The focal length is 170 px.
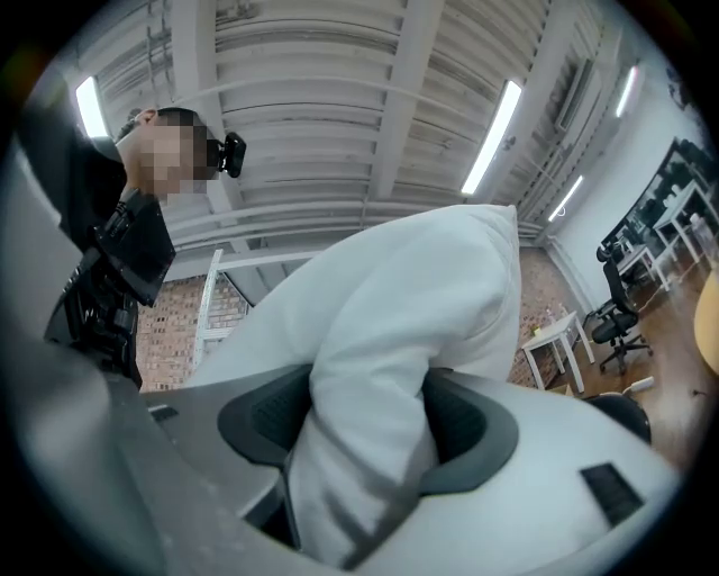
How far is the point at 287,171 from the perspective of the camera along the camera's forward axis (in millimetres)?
1474

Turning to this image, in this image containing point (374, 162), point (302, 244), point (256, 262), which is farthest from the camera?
point (302, 244)

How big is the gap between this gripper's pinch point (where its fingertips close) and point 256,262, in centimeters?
105.8

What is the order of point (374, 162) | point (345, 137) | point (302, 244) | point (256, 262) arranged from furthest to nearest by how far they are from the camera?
point (302, 244) > point (374, 162) > point (345, 137) > point (256, 262)

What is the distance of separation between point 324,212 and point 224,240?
1.175 meters

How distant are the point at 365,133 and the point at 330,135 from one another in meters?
0.341

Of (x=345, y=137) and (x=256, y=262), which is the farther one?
(x=345, y=137)

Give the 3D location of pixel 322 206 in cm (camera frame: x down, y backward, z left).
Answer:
(-73.7, -151.8, 36.3)

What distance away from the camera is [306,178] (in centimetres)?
159.5

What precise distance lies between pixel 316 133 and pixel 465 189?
62.46 inches

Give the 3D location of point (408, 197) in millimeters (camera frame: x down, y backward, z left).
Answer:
(-1179, -2133, -646)

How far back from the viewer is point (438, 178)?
1.948 meters

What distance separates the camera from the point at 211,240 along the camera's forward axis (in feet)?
4.572

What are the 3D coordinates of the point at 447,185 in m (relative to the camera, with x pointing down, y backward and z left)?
(-1.402, -2.065, -1.231)

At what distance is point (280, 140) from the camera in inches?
47.05

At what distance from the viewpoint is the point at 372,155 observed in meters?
1.558

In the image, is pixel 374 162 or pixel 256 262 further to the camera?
pixel 374 162

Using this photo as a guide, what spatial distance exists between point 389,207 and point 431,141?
96.6 cm

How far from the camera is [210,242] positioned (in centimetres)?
139.8

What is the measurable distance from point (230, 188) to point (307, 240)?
0.987 m

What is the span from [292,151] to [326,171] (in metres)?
0.404

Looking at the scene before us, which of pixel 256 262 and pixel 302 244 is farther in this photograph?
pixel 302 244

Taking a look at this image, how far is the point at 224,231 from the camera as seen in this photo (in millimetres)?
1379

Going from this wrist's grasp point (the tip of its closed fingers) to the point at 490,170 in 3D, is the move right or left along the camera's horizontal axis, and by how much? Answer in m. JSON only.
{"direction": "right", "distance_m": 1.808}

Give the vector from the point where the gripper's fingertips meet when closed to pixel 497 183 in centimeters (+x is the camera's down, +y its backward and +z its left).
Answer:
(-144.0, -167.5, -189.7)

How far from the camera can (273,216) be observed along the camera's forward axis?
1825 mm
